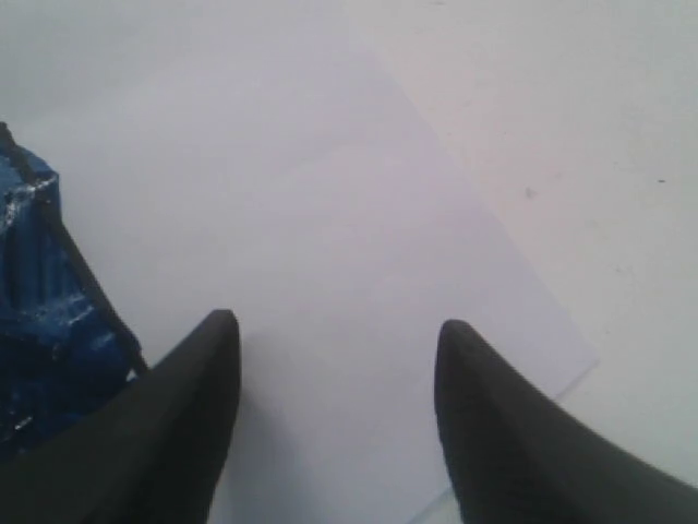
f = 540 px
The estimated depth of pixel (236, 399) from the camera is 11.7 cm.
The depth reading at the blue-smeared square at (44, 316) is 10.7 cm.
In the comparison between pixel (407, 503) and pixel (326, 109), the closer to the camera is pixel (407, 503).
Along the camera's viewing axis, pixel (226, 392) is 10.8 cm out.
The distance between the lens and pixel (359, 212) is 15.0 cm.
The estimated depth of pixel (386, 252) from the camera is 14.7 cm.
